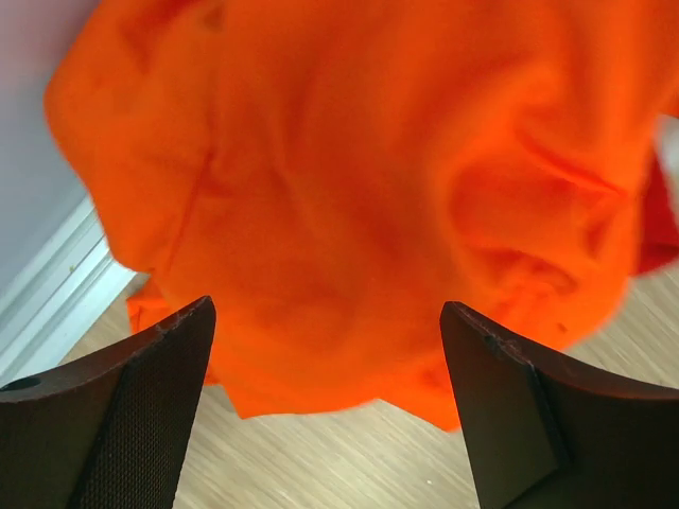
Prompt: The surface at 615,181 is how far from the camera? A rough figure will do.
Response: 17 centimeters.

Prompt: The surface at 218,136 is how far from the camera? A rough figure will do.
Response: 19 centimeters.

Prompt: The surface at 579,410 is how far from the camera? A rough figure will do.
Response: 7 centimeters.

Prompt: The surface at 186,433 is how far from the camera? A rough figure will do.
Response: 12 centimeters.

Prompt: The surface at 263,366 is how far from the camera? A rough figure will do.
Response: 21 centimeters.

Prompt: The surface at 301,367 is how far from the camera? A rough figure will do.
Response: 20 centimeters.

